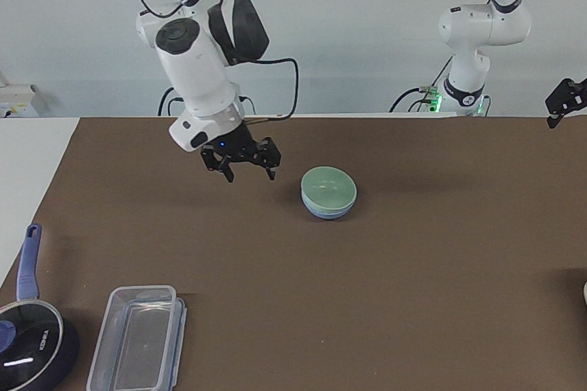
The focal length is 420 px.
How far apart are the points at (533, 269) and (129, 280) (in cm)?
91.9
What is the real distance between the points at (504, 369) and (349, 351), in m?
0.312
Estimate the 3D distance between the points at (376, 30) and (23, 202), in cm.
135.7
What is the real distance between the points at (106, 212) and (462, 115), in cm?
107.6
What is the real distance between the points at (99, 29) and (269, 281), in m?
1.365
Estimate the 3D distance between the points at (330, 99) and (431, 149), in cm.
93.9
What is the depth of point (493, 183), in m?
1.109
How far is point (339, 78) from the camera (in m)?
1.912
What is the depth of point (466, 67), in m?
1.223
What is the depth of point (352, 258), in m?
0.980
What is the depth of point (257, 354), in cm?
85.0
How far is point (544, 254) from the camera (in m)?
0.992
